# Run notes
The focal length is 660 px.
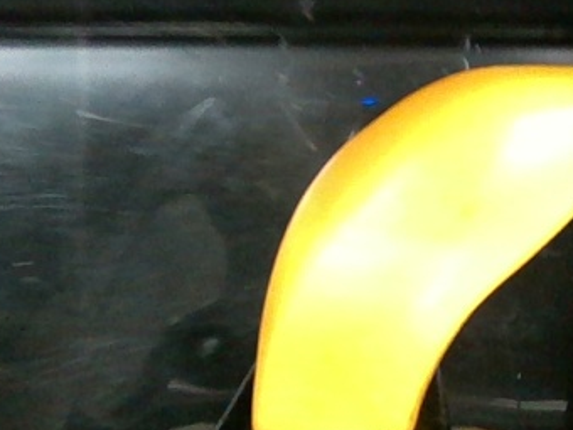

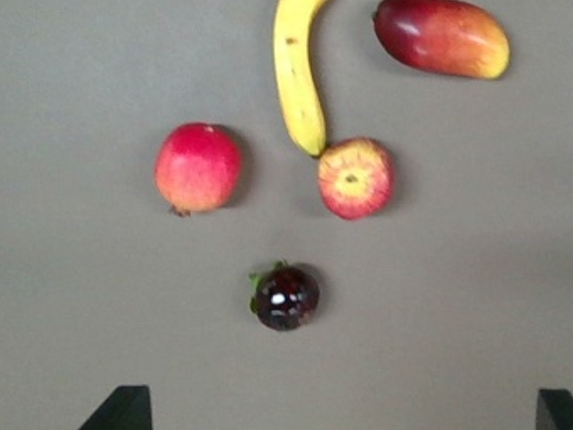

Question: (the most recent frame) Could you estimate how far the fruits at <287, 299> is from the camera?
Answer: 605 mm

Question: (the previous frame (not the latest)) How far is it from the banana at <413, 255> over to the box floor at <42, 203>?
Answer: 164 mm

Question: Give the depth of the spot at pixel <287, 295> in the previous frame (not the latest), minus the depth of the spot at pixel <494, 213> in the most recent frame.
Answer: -488 mm

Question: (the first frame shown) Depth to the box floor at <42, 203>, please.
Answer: 235 mm

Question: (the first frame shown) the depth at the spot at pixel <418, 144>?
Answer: 105 mm

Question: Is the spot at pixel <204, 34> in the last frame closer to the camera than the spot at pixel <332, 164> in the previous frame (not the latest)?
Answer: no

